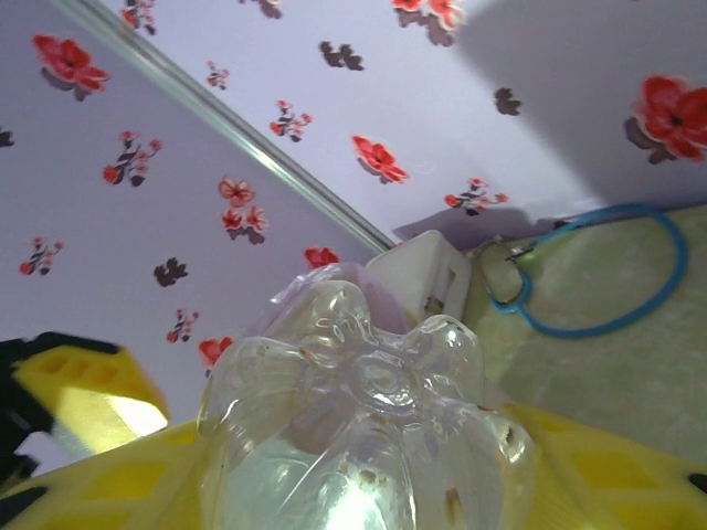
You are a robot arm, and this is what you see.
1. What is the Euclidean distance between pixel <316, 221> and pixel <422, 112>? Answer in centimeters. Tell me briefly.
The estimated distance from pixel <422, 112> to pixel <316, 221> is 38 centimeters.
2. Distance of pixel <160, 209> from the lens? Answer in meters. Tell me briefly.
From the lens, pixel <160, 209> is about 0.77 meters away.
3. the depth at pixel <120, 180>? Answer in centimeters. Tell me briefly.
Pixel <120, 180> sits 74 centimeters from the camera.
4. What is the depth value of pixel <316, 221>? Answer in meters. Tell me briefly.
The range from the camera to pixel <316, 221> is 0.92 meters.
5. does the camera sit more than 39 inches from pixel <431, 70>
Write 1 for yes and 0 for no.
0
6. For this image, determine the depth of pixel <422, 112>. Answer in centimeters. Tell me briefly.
The distance between the lens and pixel <422, 112> is 60 centimeters.
